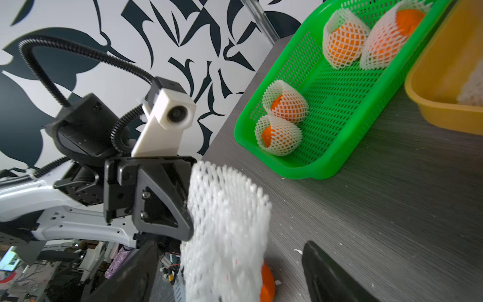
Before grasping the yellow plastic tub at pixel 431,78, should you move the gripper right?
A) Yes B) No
A
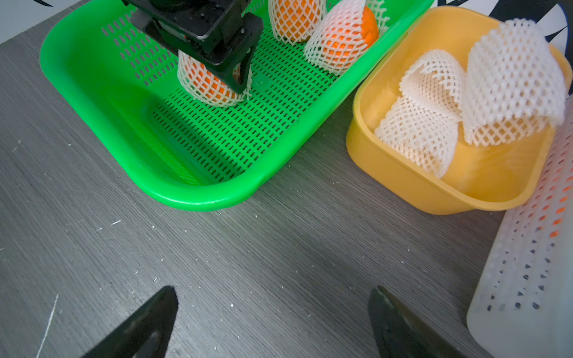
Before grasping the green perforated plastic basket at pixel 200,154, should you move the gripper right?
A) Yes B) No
B
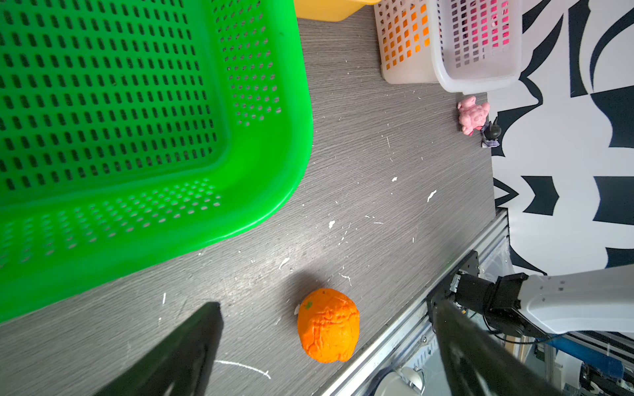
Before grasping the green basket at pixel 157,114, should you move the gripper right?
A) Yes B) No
B
